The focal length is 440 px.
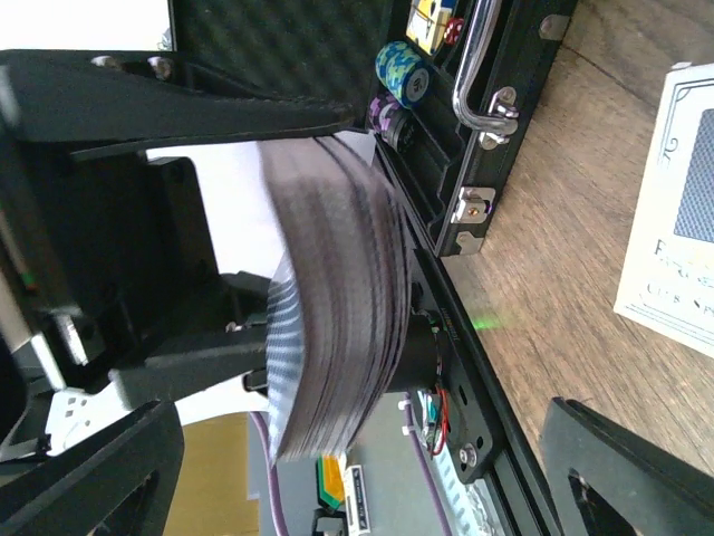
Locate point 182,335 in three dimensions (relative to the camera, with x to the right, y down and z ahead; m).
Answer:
(-0.057, 0.022, 0.143)

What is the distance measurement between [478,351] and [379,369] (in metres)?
0.250

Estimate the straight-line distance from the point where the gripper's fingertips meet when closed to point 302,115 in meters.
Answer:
0.074

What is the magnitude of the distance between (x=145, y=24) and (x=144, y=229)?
38.8 centimetres

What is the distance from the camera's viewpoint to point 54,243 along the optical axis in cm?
11.7

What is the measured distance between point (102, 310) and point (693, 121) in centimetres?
19.6

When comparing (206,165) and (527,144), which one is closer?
(527,144)

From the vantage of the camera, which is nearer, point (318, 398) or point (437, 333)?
point (318, 398)

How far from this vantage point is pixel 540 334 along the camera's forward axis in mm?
246

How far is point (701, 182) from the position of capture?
136 millimetres

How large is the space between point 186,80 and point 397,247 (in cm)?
10.4

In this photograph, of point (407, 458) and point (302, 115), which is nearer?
point (302, 115)

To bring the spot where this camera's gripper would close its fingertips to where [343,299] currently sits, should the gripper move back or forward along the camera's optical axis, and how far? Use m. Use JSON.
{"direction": "back", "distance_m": 0.021}

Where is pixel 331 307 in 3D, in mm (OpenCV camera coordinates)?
(-4, 7, 74)

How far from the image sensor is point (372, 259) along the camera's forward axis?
7.2cm

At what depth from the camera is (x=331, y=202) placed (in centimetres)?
6.8

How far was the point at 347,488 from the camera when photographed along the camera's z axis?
654 mm

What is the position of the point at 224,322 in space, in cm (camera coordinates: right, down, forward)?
(-5.1, 2.1, 17.2)

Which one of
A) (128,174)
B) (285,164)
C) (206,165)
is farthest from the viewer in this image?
(206,165)

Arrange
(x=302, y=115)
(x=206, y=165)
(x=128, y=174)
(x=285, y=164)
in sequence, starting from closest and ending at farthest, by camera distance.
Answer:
(x=285, y=164) → (x=302, y=115) → (x=128, y=174) → (x=206, y=165)

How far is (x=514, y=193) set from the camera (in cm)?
26.9

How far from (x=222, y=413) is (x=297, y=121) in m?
0.284

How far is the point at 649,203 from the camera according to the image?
15.4 cm

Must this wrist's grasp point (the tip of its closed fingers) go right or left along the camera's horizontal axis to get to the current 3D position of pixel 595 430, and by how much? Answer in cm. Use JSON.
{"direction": "right", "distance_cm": 4.1}

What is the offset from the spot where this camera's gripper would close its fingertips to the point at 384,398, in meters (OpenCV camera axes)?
(0.035, 0.127, 0.445)

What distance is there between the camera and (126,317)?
14.5cm

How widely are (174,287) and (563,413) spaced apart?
0.141 m
